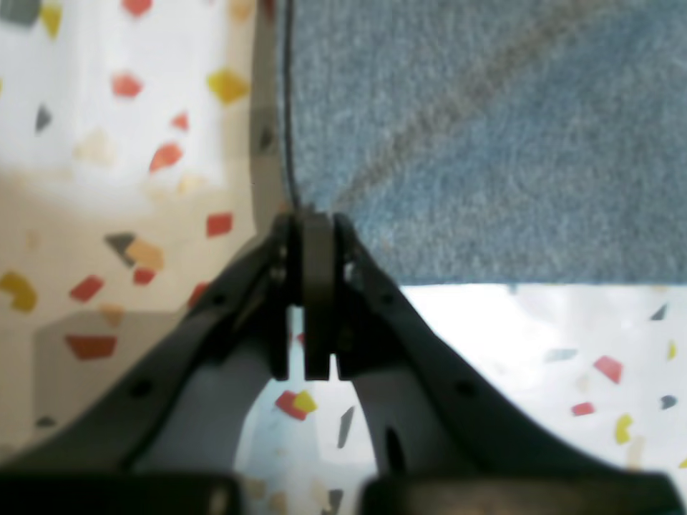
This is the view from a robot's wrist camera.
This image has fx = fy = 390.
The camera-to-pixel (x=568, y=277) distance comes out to 5.6 in.
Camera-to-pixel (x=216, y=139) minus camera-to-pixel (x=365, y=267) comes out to 0.9 in.
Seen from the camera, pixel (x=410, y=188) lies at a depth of 4.9 in.
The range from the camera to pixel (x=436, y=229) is 5.1 in.
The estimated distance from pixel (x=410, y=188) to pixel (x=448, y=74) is 1.5 in.
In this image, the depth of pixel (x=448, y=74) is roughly 5.0 in.
